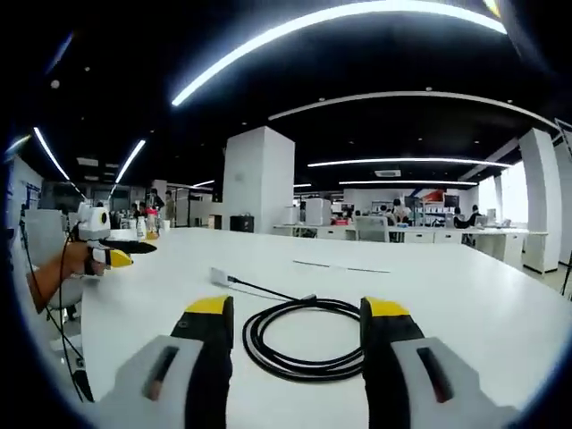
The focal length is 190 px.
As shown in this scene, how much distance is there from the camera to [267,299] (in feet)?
0.999

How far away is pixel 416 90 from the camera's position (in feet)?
5.938

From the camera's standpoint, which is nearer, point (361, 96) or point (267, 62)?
point (267, 62)

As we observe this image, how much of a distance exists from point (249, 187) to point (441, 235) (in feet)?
10.226

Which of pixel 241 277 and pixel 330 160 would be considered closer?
pixel 241 277

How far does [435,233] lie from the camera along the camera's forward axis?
6.088 ft

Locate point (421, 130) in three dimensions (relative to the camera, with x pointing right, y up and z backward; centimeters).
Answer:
(262.0, 180.7, -297.6)

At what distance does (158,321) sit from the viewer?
0.177 metres

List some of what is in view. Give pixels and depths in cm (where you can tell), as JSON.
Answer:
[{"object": "single adapter", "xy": [220, 277], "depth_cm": 35.2}, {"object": "cable", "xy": [304, 338]}, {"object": "table", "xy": [465, 295]}]

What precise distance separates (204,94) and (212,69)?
36.20 inches

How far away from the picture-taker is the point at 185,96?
1.921m

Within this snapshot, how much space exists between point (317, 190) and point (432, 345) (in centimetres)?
540.8

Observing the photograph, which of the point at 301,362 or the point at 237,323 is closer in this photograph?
the point at 301,362

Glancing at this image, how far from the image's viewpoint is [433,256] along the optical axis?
1.869 ft

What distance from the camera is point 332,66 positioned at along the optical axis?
1857 millimetres

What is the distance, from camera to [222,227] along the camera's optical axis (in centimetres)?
363.8

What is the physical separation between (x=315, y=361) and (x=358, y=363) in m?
0.043

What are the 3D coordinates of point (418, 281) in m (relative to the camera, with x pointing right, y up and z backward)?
(0.283, -0.146, -0.348)
